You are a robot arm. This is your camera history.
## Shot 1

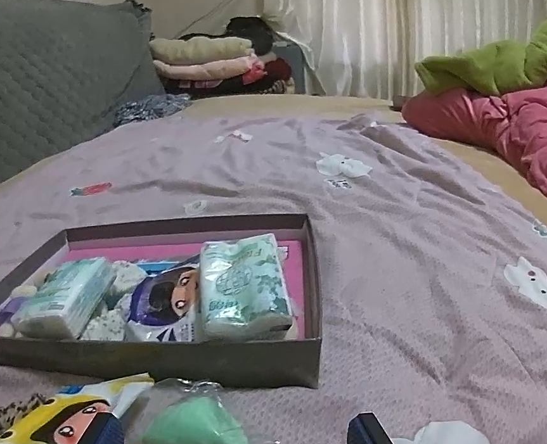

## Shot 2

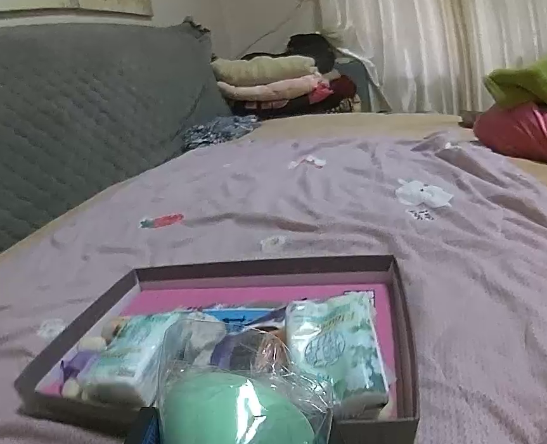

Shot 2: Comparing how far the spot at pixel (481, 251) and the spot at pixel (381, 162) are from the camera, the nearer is the spot at pixel (481, 251).
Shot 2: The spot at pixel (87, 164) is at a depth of 0.99 m.
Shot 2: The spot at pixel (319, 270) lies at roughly 0.41 m from the camera.
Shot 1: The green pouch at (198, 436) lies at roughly 0.17 m from the camera.
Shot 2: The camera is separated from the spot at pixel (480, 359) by 0.26 m.
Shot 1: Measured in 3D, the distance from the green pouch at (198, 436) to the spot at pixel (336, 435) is 0.08 m.
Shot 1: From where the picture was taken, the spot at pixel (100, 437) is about 0.09 m away.
